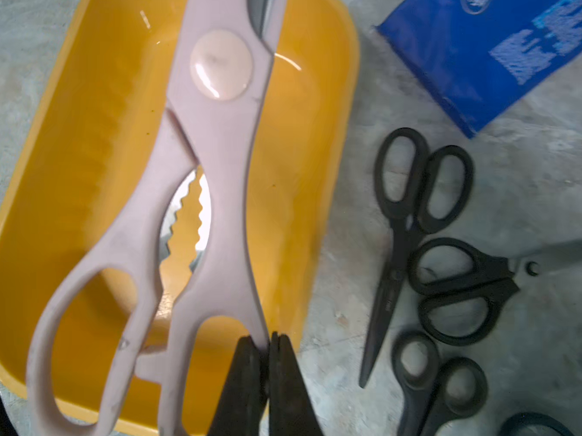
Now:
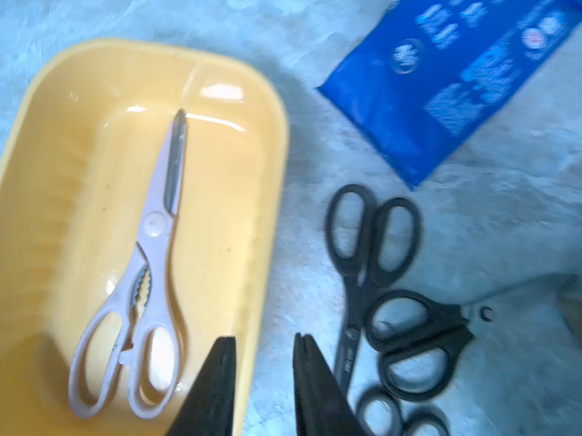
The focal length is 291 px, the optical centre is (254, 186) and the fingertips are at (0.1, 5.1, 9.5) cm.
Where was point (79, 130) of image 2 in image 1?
[128, 47]
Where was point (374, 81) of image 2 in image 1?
[439, 21]
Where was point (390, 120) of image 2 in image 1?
[453, 63]
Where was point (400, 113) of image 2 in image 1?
[464, 57]
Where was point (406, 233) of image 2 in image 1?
[456, 183]
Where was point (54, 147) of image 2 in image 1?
[105, 60]
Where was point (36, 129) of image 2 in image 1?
[90, 32]
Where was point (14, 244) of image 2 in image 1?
[63, 155]
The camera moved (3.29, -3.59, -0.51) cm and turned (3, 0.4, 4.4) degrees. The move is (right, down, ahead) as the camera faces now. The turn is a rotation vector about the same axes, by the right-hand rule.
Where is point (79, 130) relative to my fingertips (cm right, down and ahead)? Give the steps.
Same point in image 1: (128, 47)
Lens distortion: small, but non-square pixels can throw off triangulation
Depth ≈ 21.3 cm
Right of the camera ≈ -12.9 cm
Down from the camera ≈ -3.8 cm
Offset = (right, down, depth) - fingertips = (-12.9, -3.8, 21.3) - (0.1, 5.1, 9.5) = (-13.0, -8.9, 11.8) cm
Between the fingers? no
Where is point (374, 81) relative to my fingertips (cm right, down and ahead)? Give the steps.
Same point in image 1: (439, 21)
Lens distortion: small
Corrected for the turn = (439, 21) rotated by (-3, -0.4, -4.4) degrees = (419, 28)
Disparity in y = 28 - 81 = -53 px
Pixels from centre = 28 - 186 = -158 px
Depth = (focal length * move down - pixels from centre * move ahead) / disparity = (291 * (-3.59) - (-158) * (-0.51)) / (-53) = (-1044.69 - 80.58) / (-53) = -1125.27 / (-53) = 21.2 cm
Right of the camera ≈ 8.6 cm
Down from the camera ≈ -7.1 cm
Offset = (right, down, depth) - fingertips = (8.6, -7.1, 21.2) - (0.1, 5.1, 9.5) = (8.5, -12.2, 11.7) cm
Between the fingers? no
